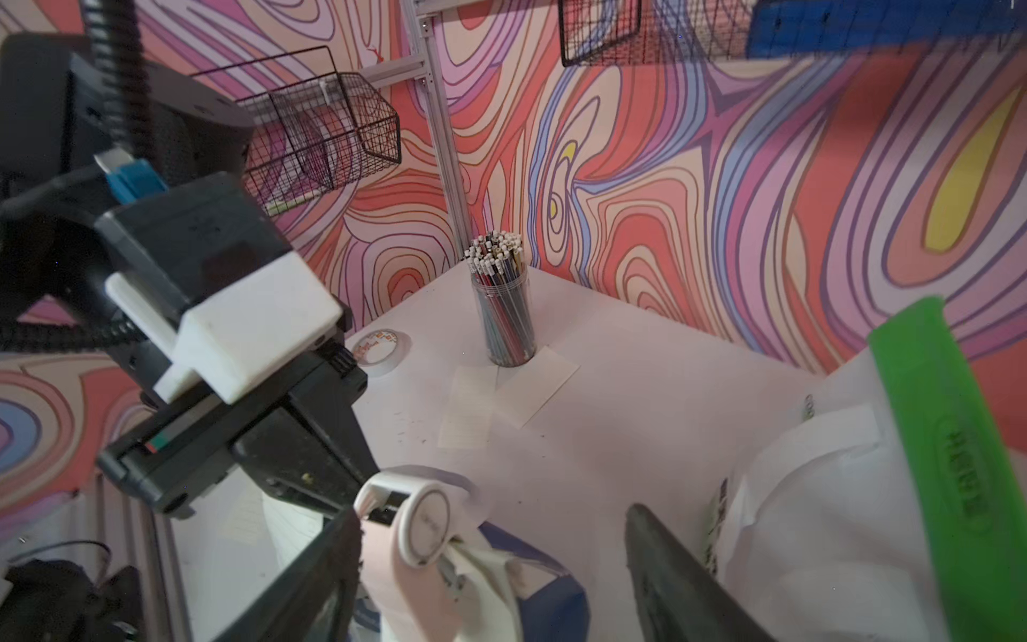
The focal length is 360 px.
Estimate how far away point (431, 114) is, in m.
0.738
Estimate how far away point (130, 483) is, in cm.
12.5
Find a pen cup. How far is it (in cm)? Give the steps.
Location: (500, 299)
Endpoints: (482, 324), (530, 316)
Apparent size = √((530 − 482)² + (324 − 316)²) = 49 px
True size ≈ 7.2 cm
Depth = focal length × true size / apparent size = 360 × 7.2 / 49 = 52.9 cm
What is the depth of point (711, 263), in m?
0.538
